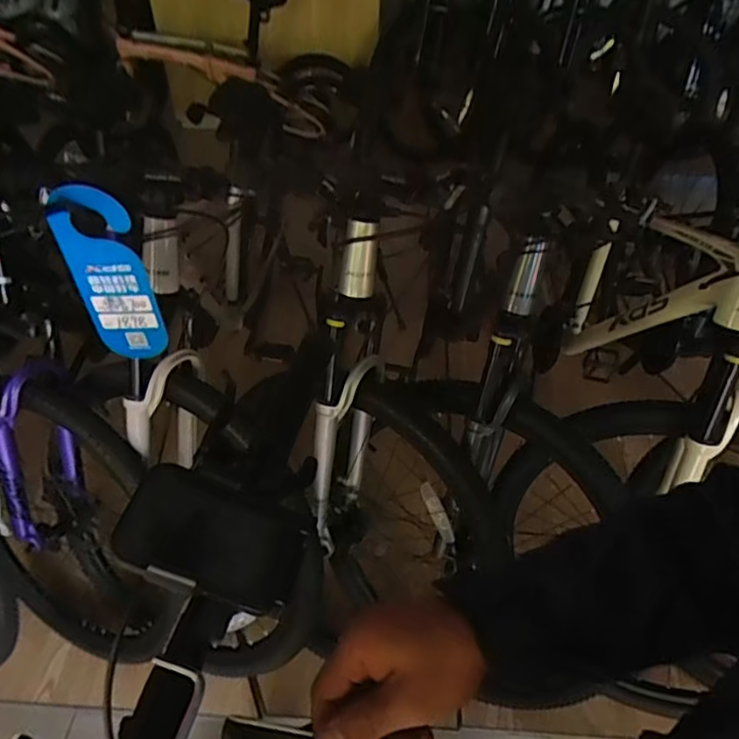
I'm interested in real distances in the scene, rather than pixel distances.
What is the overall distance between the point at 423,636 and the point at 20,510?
38.87 inches

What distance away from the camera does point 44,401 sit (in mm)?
1011

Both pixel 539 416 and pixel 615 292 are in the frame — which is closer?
pixel 539 416

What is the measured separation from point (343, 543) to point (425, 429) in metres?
0.371

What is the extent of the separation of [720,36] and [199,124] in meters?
1.969

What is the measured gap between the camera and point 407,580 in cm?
118.6

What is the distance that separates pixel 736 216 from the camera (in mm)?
1406

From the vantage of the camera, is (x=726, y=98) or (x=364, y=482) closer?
(x=364, y=482)

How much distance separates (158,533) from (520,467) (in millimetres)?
825

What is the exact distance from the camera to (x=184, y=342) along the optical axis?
3.506 ft

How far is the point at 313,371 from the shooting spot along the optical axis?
108.8 cm

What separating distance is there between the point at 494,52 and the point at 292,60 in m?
0.839

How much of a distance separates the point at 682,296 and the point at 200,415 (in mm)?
849

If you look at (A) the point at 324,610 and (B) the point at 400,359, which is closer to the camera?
(A) the point at 324,610

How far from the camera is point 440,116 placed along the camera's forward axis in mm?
2672

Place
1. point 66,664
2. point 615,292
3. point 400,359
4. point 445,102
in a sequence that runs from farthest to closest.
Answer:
point 445,102 → point 400,359 → point 615,292 → point 66,664

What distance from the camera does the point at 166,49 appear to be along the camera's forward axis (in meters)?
2.298

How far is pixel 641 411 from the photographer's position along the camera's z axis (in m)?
1.033

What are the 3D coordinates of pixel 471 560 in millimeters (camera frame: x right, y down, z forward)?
(177, 331, 1048)

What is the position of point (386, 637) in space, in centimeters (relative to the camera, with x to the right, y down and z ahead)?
(1.1, 17.1, 38.6)

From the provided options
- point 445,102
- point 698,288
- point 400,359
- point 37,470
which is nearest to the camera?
point 698,288

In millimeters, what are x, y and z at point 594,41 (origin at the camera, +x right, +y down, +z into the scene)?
(882, -1282, 2368)

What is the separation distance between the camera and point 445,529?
3.470ft
